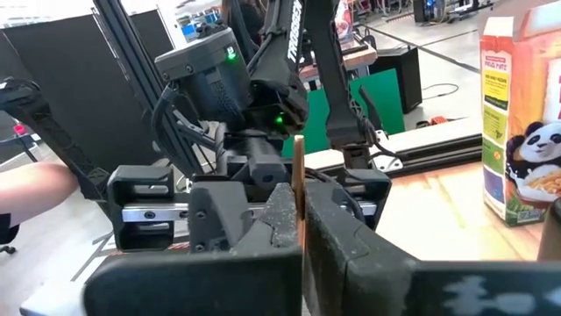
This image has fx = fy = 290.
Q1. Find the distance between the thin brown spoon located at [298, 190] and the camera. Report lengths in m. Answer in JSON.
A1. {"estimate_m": 0.101}

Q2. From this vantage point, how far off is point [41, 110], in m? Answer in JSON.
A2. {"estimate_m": 0.541}

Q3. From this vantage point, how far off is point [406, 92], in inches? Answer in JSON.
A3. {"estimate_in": 93.6}

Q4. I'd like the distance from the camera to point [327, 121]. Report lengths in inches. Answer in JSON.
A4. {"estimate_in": 21.8}

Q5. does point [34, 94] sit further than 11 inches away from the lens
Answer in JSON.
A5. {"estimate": true}

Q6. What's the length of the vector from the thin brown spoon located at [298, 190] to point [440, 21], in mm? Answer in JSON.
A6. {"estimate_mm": 5770}

